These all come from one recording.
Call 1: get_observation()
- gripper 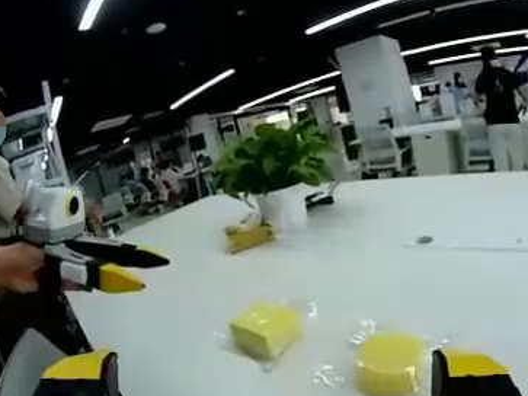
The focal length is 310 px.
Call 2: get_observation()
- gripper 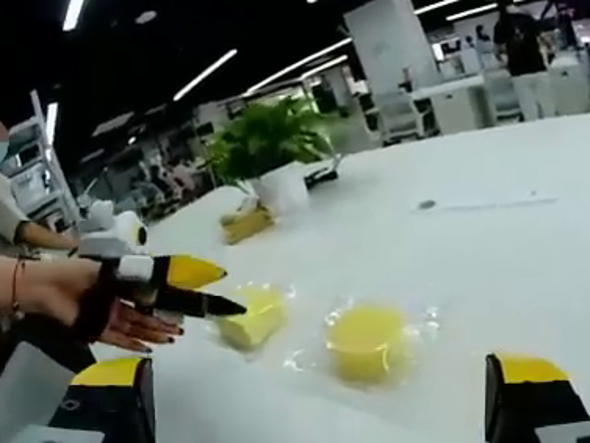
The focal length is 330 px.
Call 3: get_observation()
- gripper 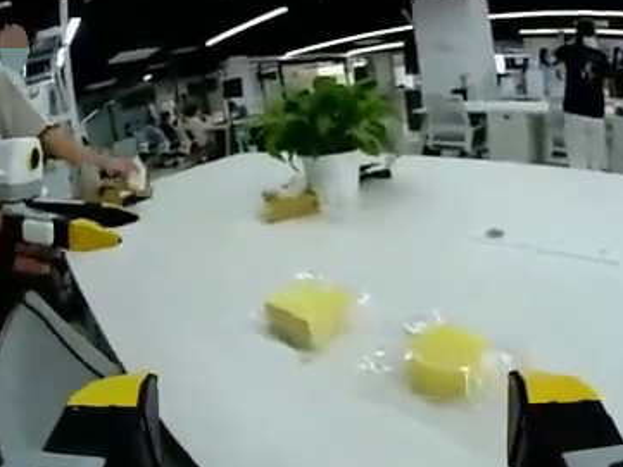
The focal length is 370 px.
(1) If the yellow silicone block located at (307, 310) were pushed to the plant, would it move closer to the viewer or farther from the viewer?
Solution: Farther
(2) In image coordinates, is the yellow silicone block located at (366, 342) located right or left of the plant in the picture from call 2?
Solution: Right
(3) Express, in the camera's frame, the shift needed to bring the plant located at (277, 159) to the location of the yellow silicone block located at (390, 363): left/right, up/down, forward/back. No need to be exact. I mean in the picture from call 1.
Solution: Right: 113 millimetres, down: 322 millimetres and back: 573 millimetres
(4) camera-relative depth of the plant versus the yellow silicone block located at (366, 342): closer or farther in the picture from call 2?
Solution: Farther
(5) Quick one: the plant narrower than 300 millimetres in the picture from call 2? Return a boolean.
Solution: True
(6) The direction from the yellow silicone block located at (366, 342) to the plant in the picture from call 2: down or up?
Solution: Up
